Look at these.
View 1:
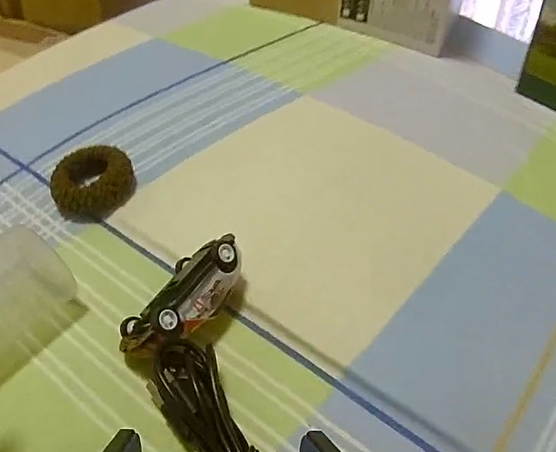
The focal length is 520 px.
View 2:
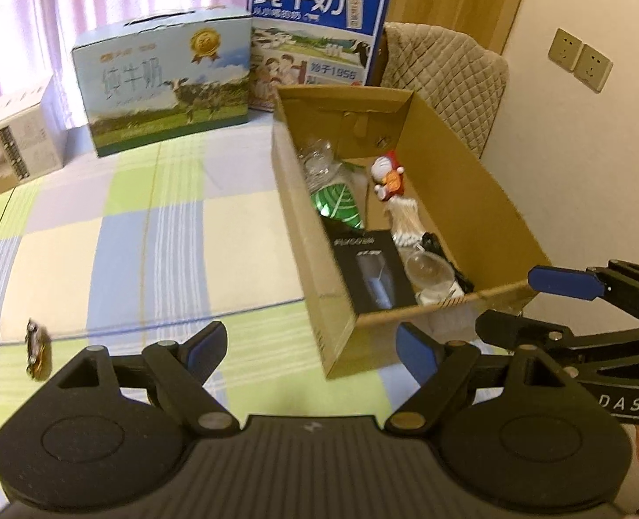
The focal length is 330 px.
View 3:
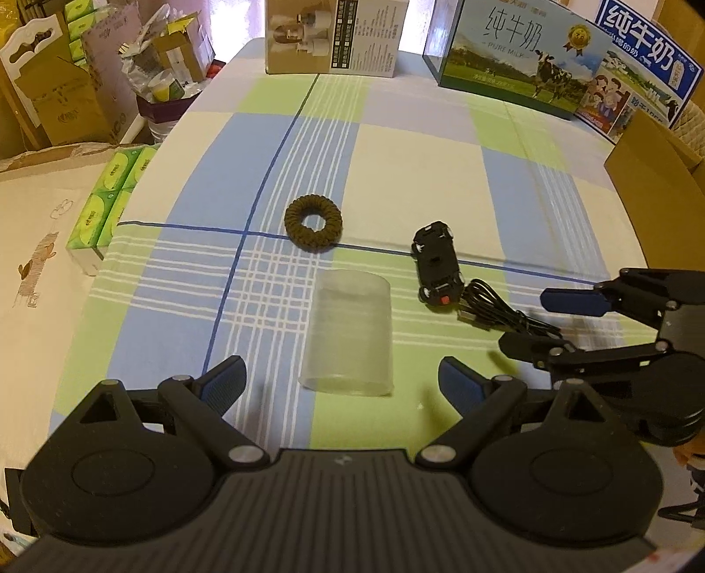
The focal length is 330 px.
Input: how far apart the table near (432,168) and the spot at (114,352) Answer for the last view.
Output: approx. 33.1 centimetres
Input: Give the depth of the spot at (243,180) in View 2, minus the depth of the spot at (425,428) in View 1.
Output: 26.3 centimetres
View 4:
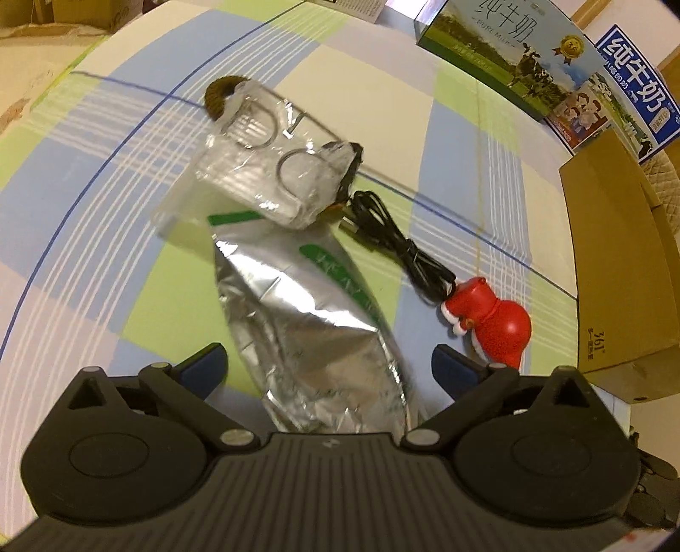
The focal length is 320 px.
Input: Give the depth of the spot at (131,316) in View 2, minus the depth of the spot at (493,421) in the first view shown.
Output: 11.4 centimetres
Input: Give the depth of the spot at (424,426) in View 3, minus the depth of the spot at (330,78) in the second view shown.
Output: -30.6 centimetres
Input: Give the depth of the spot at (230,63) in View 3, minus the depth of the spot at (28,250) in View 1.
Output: 20.2 centimetres
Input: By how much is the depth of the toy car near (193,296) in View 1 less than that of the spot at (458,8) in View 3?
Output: 10.4 centimetres
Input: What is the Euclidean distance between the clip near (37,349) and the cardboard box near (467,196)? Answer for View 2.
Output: approx. 52.9 centimetres
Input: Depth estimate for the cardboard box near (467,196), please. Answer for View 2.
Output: approx. 37.5 centimetres
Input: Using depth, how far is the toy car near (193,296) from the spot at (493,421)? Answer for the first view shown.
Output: approx. 13.3 centimetres
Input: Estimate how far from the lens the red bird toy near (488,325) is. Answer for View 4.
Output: approx. 18.9 centimetres
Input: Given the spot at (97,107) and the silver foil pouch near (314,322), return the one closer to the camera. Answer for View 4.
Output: the silver foil pouch near (314,322)
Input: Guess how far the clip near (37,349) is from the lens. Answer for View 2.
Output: approx. 24.2 centimetres
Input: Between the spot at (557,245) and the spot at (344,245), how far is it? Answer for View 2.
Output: approx. 68.1 centimetres
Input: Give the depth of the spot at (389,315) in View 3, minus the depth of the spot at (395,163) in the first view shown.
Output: -8.5 centimetres
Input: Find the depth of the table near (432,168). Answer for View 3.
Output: approx. 31.7 centimetres
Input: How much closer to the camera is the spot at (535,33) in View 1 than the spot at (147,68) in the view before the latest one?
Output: 31.6 centimetres
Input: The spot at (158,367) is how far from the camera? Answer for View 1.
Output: approx. 18.4 centimetres
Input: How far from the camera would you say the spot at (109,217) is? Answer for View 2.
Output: approx. 38.1 centimetres
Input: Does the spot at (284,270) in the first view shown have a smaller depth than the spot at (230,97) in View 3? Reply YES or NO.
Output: YES
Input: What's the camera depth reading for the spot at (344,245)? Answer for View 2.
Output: approx. 34.9 centimetres
